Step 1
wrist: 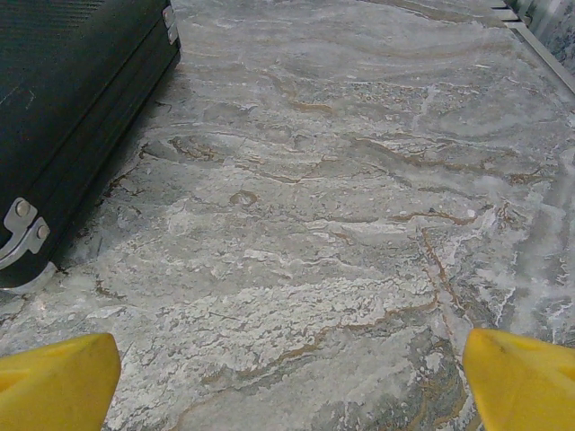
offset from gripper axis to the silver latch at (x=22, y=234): Left by 10.4 centimetres and up by 0.8 centimetres.
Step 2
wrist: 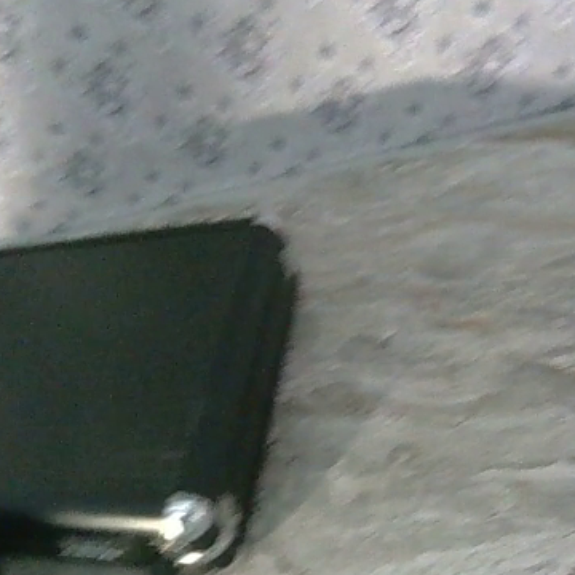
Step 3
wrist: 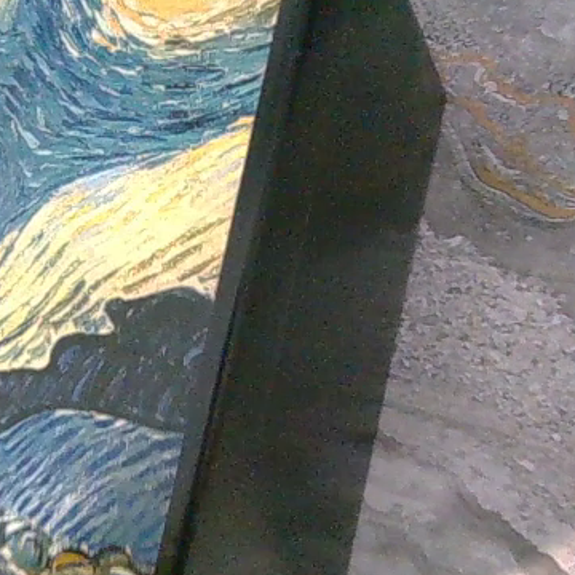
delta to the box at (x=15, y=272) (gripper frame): Left by 4.7 centimetres, up by 3.7 centimetres and forward by 3.0 centimetres.
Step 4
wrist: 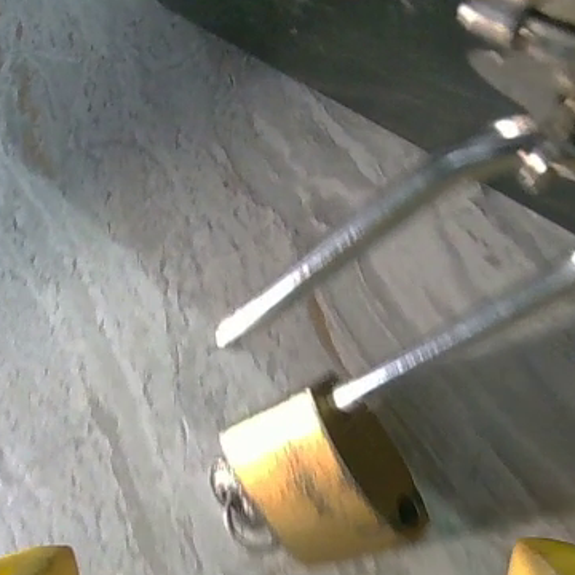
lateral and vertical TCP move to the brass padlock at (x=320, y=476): Right by 0.4 centimetres and up by 1.0 centimetres.
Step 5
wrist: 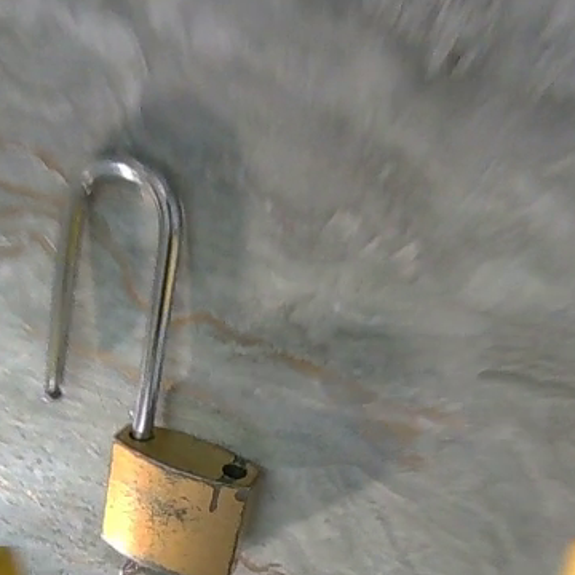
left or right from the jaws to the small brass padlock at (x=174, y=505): Left.
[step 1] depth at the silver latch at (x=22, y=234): 13.5 centimetres.
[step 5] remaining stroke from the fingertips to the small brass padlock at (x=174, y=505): 2.7 centimetres.
